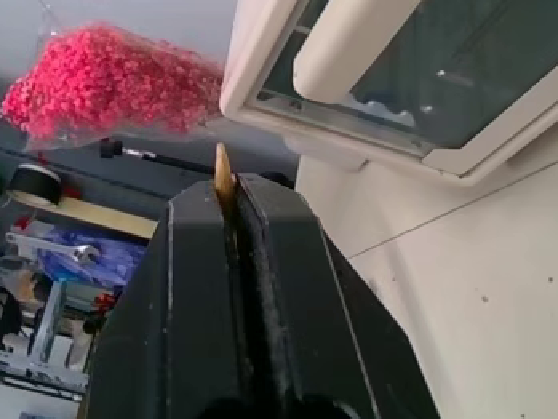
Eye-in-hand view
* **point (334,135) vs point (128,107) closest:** Point (334,135).
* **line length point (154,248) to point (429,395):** 0.034 m.
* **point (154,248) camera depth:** 0.075 m.
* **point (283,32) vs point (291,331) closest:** Point (291,331).
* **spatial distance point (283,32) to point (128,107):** 0.214 m.
